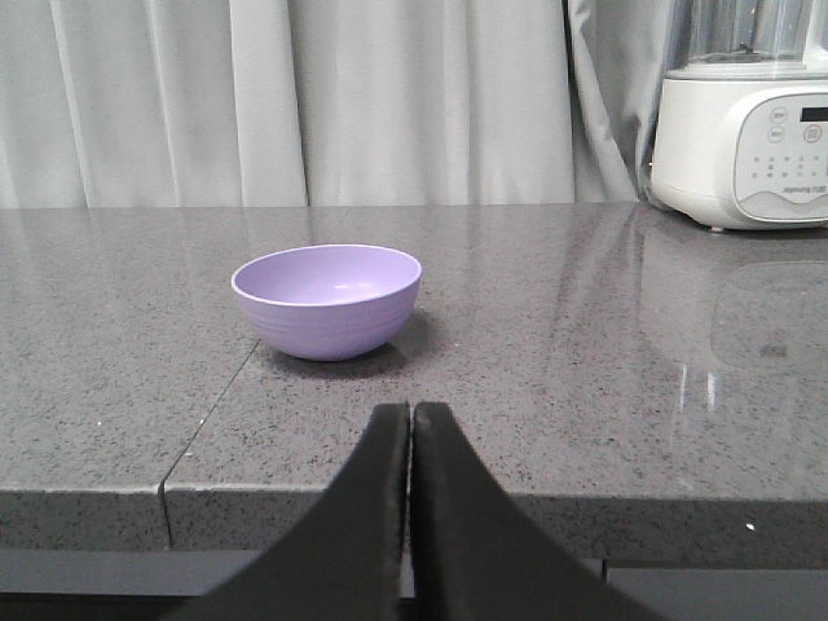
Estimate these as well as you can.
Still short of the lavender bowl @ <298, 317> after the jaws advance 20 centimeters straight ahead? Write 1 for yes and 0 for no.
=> 1
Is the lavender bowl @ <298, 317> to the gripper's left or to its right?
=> Left.
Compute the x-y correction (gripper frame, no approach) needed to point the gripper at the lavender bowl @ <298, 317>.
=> 6.8 centimeters to the left; 8.8 centimeters down.
